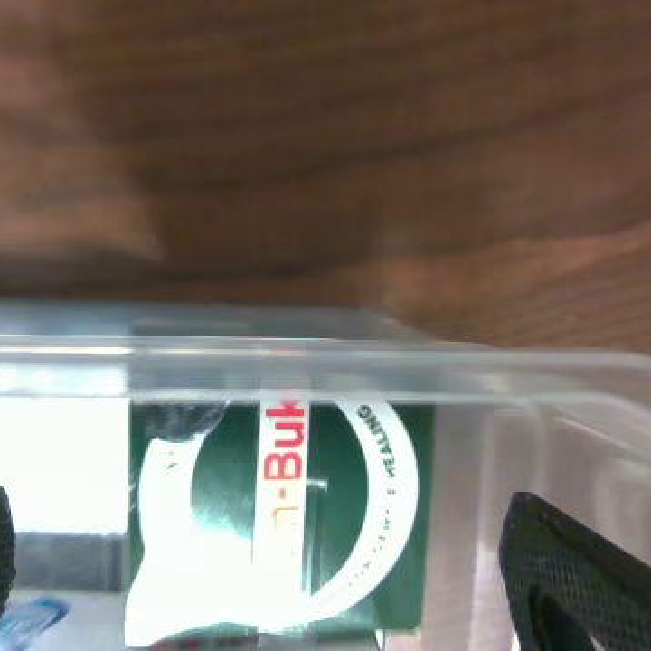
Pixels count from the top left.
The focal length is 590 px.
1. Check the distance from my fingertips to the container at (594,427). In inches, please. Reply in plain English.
Distance is 5.8 inches.
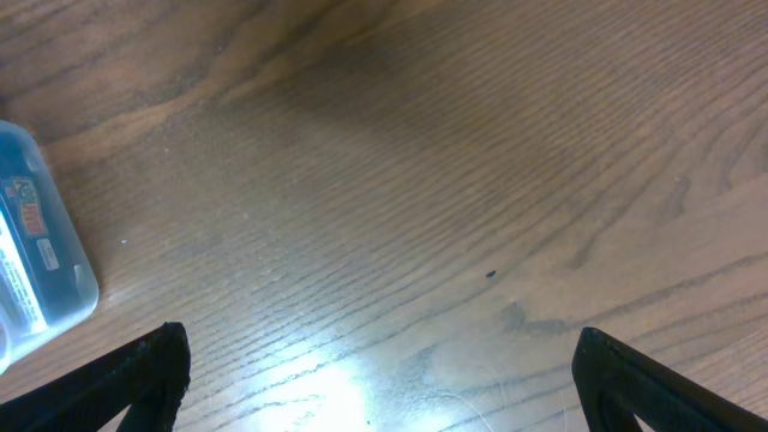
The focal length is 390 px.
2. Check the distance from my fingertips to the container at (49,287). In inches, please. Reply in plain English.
Distance is 7.2 inches.
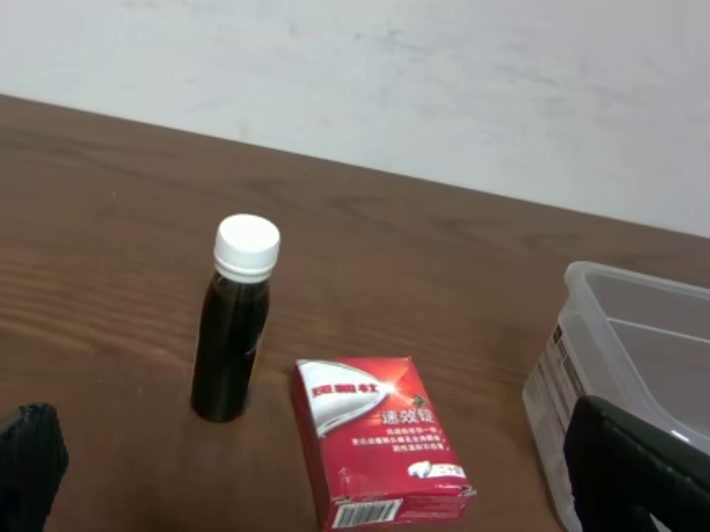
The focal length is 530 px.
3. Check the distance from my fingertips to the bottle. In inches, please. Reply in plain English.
Distance is 6.2 inches.
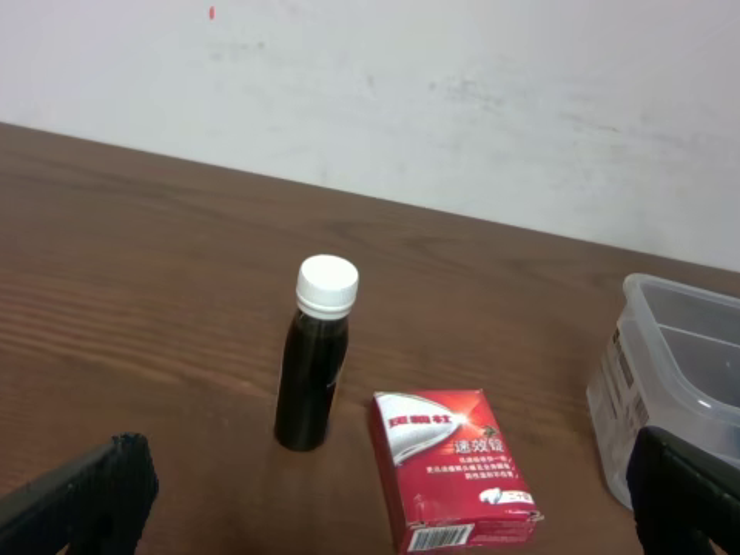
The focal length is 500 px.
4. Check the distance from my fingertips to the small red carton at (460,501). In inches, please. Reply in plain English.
Distance is 6.7 inches.
